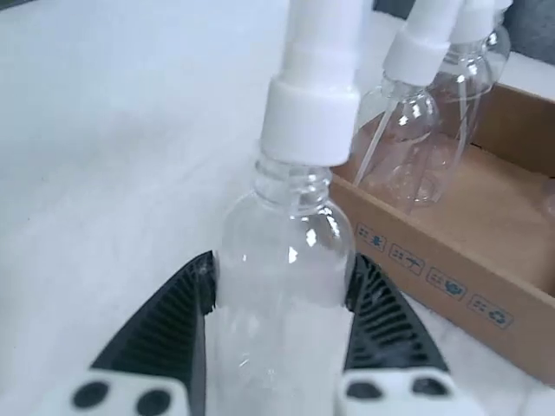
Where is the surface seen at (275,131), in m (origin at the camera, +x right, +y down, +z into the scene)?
(-0.002, -0.017, 0.086)

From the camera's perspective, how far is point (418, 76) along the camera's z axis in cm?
16.2

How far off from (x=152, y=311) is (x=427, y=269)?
14.6 cm

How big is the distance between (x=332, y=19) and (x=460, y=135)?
193 mm

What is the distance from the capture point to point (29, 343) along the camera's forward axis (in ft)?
0.688

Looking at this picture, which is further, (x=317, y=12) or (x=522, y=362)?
(x=522, y=362)

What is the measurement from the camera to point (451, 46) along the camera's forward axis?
0.658 ft

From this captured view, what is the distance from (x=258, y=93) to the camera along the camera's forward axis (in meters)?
0.374

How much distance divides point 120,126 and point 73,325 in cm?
18.6

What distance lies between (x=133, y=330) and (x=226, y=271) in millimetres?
33

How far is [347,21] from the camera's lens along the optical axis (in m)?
0.075

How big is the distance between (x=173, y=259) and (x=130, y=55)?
0.285 metres

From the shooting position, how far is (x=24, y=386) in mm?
195

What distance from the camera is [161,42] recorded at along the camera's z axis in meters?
0.448

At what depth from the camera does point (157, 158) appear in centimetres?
31.3

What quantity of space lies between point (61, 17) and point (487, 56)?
51.3 centimetres

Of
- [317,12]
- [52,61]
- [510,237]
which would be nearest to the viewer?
[317,12]

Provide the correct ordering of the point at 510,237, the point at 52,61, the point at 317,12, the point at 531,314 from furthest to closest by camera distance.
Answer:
the point at 52,61, the point at 510,237, the point at 531,314, the point at 317,12

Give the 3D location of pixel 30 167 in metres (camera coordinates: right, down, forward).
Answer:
(-0.199, -0.032, 0.306)

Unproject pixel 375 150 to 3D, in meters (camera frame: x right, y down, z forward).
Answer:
(0.045, -0.029, 0.196)

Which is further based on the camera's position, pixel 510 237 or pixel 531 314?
pixel 510 237

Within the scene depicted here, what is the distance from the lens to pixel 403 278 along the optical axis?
0.216 meters

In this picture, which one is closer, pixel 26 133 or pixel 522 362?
pixel 522 362
